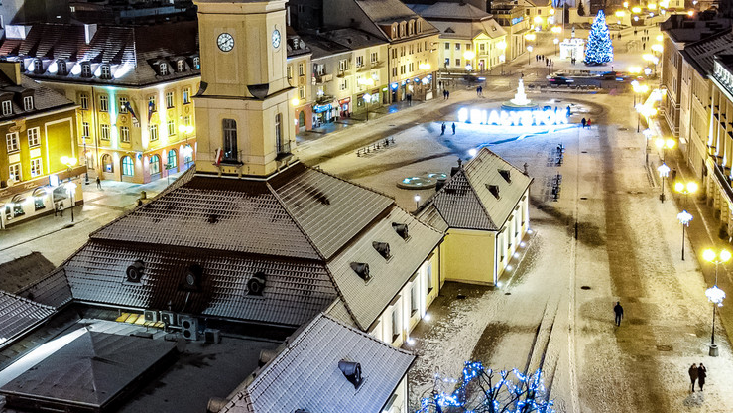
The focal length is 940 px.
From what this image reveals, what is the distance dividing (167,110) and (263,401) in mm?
53957

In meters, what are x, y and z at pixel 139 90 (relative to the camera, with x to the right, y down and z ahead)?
(-17.98, -9.13, 72.59)

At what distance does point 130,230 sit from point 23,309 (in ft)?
22.5

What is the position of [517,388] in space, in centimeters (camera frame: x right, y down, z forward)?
(560, 680, 3602)

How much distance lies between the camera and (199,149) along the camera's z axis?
42.3m

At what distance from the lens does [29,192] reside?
64.9 meters

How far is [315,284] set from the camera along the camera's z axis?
36.7 meters

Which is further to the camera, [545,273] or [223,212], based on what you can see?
[545,273]

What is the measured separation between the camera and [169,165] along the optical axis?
77140mm

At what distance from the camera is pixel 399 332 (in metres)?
42.5

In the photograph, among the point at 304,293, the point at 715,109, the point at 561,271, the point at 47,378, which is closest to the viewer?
the point at 47,378

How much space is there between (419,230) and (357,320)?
468 inches

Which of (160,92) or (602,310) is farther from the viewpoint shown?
(160,92)

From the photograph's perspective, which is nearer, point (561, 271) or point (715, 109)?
point (561, 271)

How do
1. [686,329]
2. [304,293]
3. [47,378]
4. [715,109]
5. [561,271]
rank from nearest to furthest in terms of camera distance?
1. [47,378]
2. [304,293]
3. [686,329]
4. [561,271]
5. [715,109]

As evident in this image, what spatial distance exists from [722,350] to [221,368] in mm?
23431

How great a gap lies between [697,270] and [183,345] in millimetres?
32553

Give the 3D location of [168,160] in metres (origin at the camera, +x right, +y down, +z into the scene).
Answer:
(-16.57, -3.83, 76.99)

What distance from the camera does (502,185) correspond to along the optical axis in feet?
187

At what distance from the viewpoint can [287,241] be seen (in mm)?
38196

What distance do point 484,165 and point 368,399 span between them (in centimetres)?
2920

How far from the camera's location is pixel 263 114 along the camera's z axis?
40.5 metres

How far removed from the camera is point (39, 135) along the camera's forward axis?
66219mm
